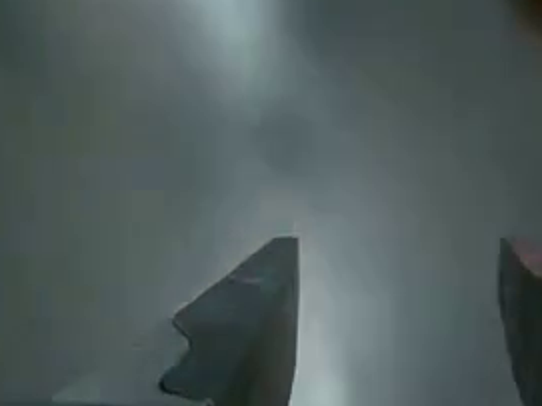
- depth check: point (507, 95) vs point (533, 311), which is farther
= point (507, 95)
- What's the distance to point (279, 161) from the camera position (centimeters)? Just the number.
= 36.1
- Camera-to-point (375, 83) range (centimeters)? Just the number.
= 35.9
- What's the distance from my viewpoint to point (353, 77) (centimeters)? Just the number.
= 36.4
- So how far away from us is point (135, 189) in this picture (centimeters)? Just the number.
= 37.8
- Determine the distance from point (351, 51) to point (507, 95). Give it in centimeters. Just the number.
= 9.1
